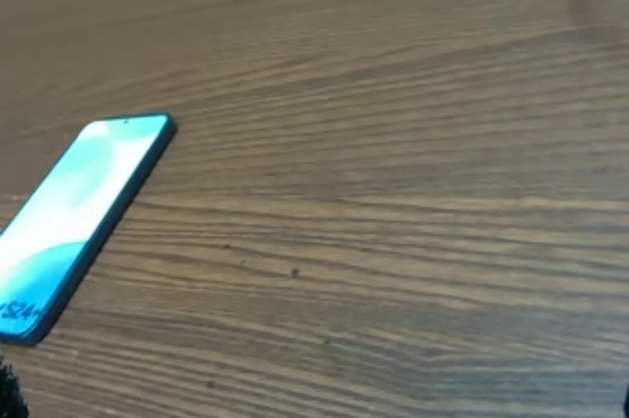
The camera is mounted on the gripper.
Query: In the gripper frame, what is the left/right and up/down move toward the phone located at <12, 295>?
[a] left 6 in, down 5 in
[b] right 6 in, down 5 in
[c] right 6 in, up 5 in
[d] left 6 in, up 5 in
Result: a
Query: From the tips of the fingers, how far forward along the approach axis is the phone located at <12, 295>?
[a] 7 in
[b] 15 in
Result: a
